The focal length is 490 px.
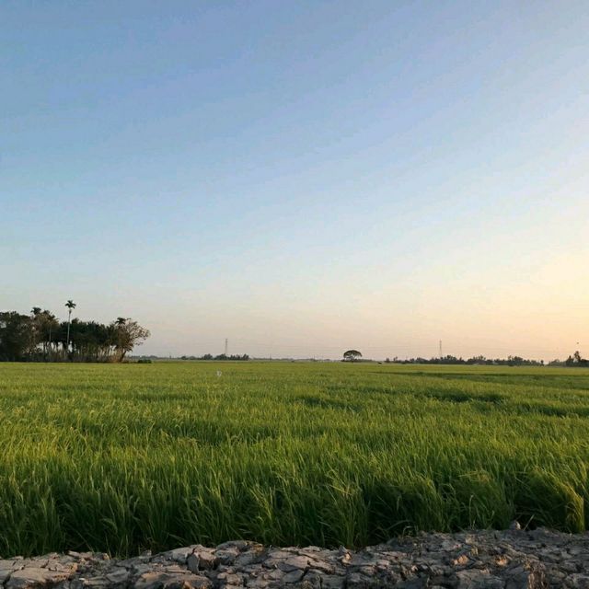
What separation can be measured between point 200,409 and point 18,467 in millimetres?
6430

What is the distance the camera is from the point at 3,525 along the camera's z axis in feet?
10.7

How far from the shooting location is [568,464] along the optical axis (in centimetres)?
478

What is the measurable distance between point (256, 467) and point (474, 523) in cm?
181

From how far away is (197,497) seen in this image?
3445 mm

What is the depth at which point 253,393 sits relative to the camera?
1639 cm

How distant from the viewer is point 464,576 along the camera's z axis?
2.36m

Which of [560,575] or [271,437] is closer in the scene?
[560,575]

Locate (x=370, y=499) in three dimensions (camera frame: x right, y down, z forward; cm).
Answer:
(58, 156, 375)

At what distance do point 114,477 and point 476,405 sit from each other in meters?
11.7

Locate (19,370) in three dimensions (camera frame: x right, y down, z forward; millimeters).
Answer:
(-22292, 6161, 39906)

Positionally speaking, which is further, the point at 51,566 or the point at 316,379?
the point at 316,379

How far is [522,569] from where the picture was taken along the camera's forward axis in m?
2.42

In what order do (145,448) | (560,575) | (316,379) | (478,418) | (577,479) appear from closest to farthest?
1. (560,575)
2. (577,479)
3. (145,448)
4. (478,418)
5. (316,379)

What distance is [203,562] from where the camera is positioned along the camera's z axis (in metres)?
2.56

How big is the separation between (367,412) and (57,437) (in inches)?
239

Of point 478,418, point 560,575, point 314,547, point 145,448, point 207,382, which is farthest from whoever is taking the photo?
point 207,382

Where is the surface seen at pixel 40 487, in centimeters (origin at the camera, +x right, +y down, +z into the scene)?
(-201, 153, 390)

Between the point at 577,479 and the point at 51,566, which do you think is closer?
the point at 51,566

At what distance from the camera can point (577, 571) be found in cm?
251

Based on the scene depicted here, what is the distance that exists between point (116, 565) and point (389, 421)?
253 inches

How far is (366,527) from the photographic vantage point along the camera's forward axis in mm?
3443

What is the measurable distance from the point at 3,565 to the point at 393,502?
255cm
